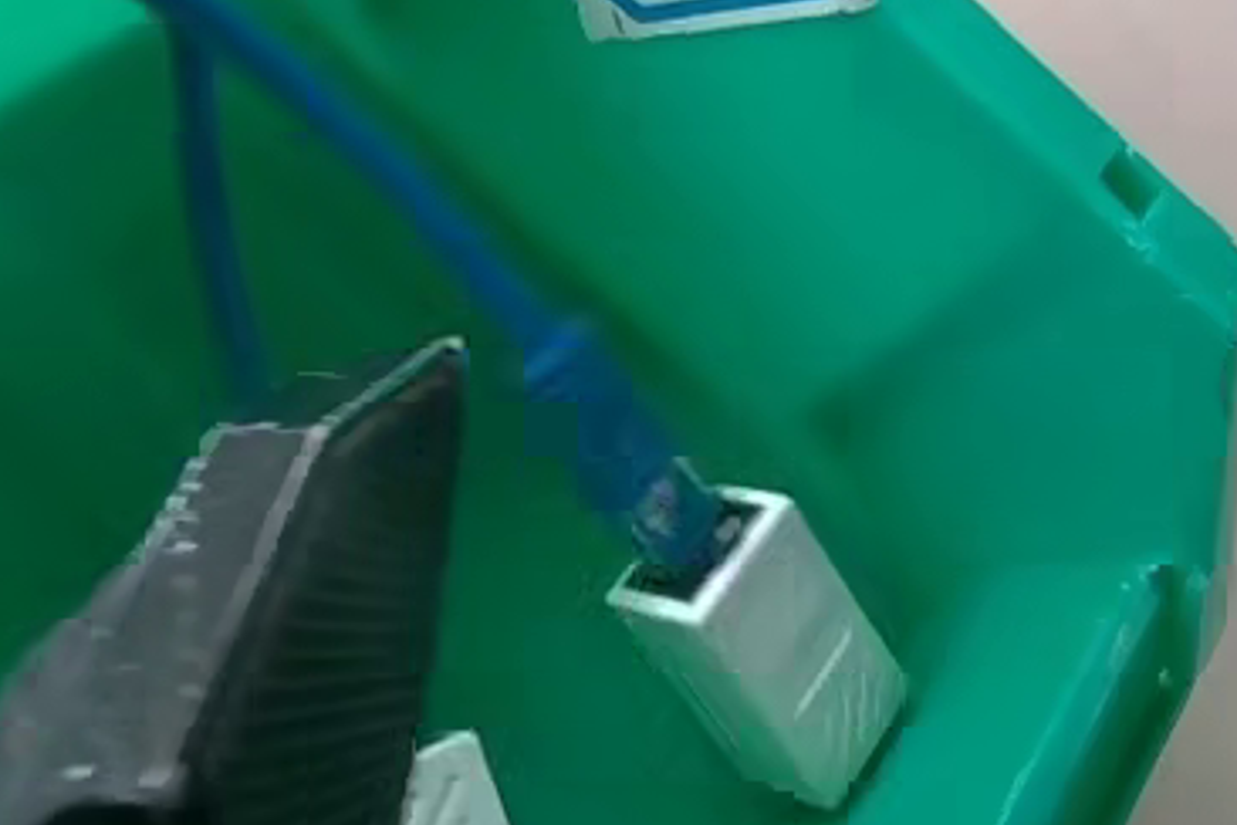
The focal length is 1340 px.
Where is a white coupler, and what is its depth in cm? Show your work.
Location: (762, 647)
Opposite edges: (695, 714), (849, 588)
Size in pixels = sqrt((849 - 695)^2 + (714 - 588)^2) = 199 px
Actual size: about 2.6 cm
Distance from the camera = focal length * actual size / size in pixels = 1340 * 2.6 / 199 = 17.5 cm
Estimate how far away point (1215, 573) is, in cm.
15.6
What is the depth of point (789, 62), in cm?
15.0
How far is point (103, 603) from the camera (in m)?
0.063
